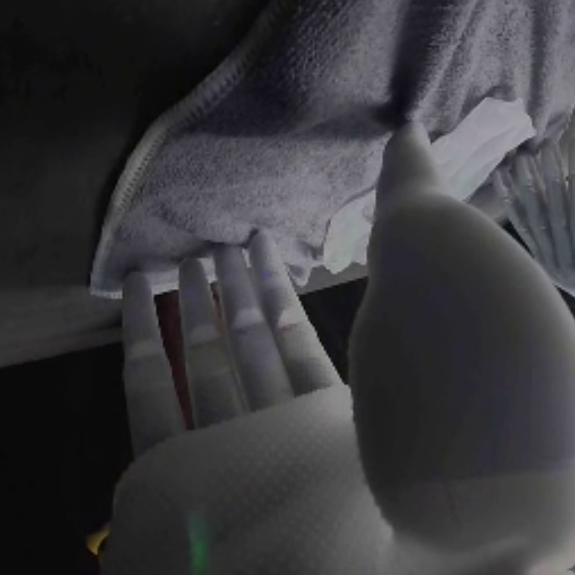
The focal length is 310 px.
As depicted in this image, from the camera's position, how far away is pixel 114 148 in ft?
0.301

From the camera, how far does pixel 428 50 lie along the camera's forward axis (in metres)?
0.082

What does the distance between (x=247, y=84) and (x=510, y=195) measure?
24.6cm

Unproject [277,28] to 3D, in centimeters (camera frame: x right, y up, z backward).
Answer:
(-0.5, 5.4, -6.9)

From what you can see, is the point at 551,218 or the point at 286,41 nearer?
the point at 286,41

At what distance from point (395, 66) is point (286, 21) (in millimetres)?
48

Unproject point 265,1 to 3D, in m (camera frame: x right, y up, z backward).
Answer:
(-0.008, 0.057, -0.064)

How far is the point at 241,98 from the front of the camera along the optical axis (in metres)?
0.091

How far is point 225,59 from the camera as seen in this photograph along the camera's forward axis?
78 mm

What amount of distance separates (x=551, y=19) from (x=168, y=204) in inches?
7.28

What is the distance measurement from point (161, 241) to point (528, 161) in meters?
0.272

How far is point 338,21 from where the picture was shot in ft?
0.221

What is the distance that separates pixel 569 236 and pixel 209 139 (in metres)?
0.267

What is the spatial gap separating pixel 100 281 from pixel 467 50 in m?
0.203

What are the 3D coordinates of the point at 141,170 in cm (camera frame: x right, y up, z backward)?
(-5.4, 3.2, -10.2)

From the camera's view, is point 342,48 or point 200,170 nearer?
point 342,48

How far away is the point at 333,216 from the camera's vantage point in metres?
0.205

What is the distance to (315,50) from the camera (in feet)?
0.247

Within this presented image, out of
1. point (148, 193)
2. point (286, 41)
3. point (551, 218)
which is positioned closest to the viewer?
point (286, 41)

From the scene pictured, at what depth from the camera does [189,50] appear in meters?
0.071

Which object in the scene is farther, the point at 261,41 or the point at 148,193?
the point at 148,193

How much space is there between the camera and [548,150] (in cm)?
16.9

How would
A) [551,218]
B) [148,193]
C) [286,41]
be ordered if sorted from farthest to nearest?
[551,218], [148,193], [286,41]
